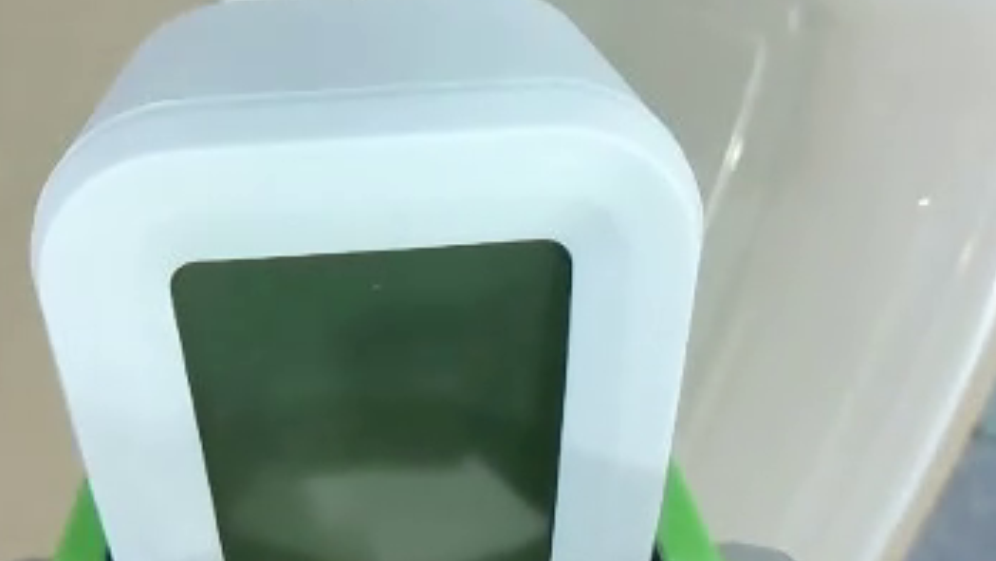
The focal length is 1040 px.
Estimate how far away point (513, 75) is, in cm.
9.4
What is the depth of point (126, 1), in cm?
32.2
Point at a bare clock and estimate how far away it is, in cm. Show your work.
Position in the image: (385, 420)
Opposite edges: (68, 406), (674, 397)
Size in the image = √((674 − 68)² + (406 − 397)²) = 606 px
Actual size ≈ 6.1 cm
Distance = focal length × actual size ÷ size in the image = 1040 × 6.1 ÷ 606 = 10.5 cm
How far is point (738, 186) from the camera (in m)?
0.336
